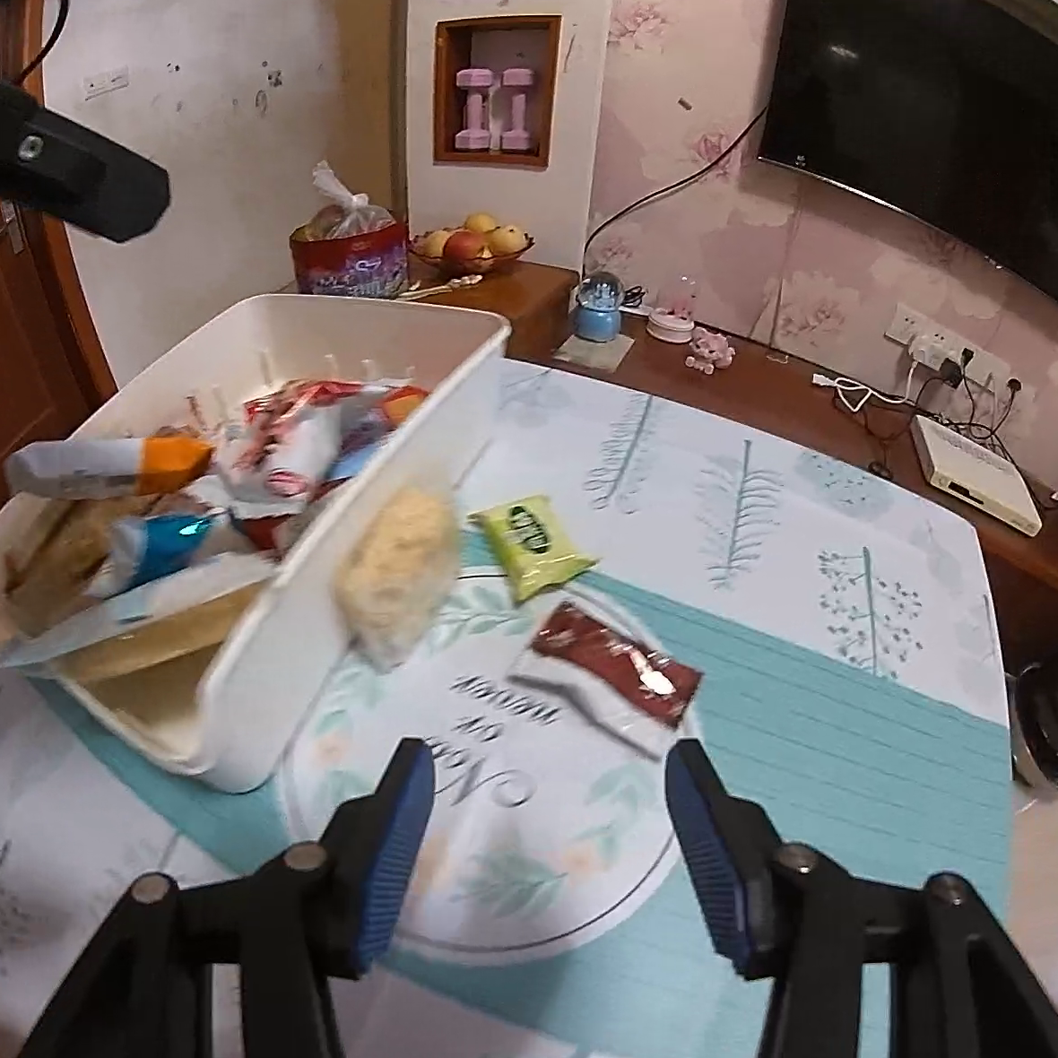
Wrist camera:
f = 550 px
1. Which way in the image, up or down, should the robot move the green packet at (537, 537) to put it at the fruit bowl at (472, 241)?
up
2. Answer farther or closer: relative to the camera, which way must the fruit bowl at (472, 241) move to reach the dark red packet at (613, 674)?
closer
3. Must the white bin at (250, 644) go left or right to be in the horizontal centre of the picture?
right
4. Can you tell me if the dark red packet at (613, 674) is right or left of the white bin at (250, 644) in this shot?
right
5. In the picture, would the white bin at (250, 644) be moved right or left to get to the green packet at (537, 537)?
right
